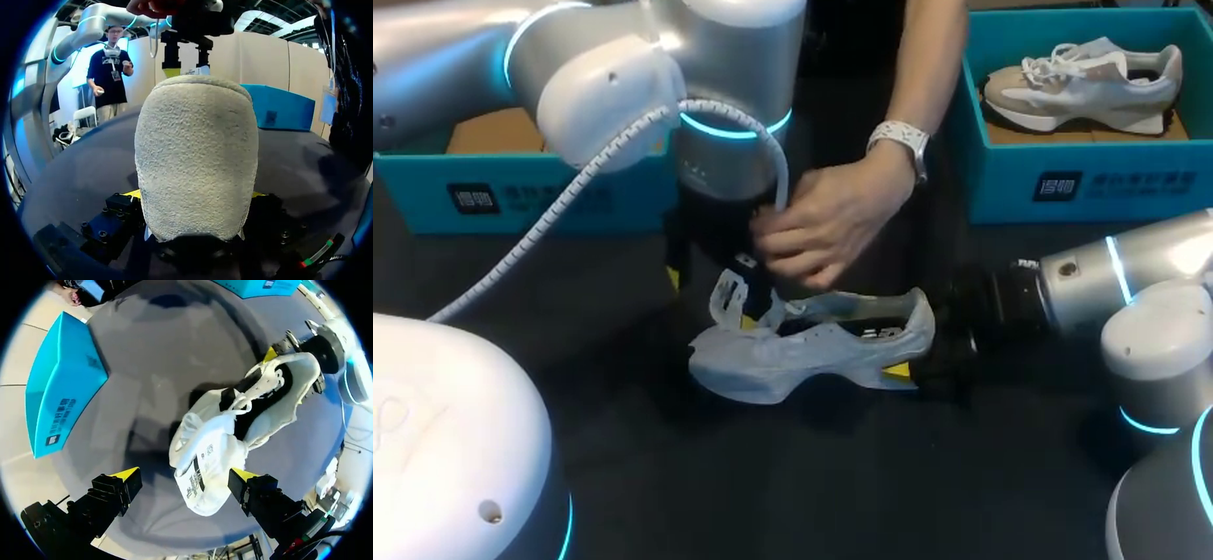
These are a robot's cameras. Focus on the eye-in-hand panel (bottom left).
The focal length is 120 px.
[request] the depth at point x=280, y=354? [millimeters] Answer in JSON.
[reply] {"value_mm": 140}
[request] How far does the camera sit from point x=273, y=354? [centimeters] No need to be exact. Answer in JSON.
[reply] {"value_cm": 15}
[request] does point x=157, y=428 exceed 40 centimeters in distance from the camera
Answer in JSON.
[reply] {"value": false}
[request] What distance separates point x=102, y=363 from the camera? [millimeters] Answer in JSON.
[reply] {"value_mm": 228}
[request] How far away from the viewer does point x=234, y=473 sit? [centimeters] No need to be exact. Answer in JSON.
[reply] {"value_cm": 9}
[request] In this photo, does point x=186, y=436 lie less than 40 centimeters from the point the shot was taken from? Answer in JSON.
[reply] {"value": true}
